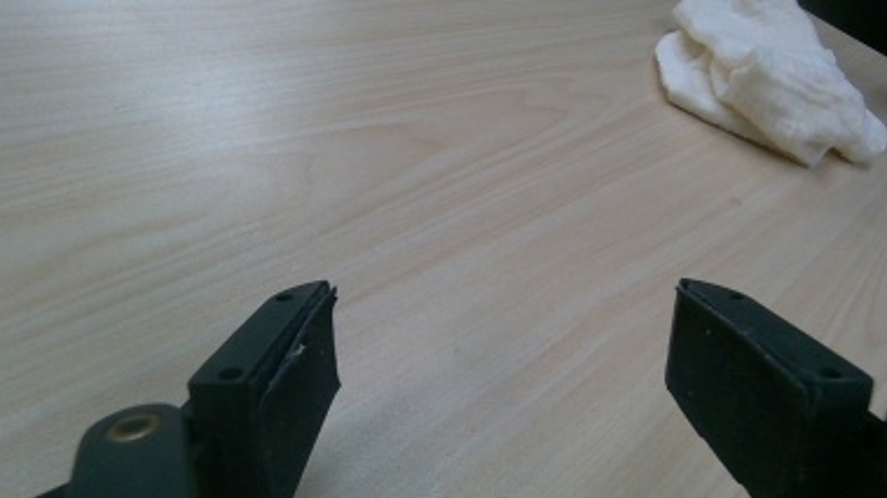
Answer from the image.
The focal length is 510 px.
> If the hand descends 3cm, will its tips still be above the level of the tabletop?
Yep.
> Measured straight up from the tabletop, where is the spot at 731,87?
It's 2.1cm up.
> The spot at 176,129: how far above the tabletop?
Its height is 0.0cm.
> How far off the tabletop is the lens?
The camera is at 13.0cm.
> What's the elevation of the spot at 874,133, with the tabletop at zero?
Its height is 1.8cm.
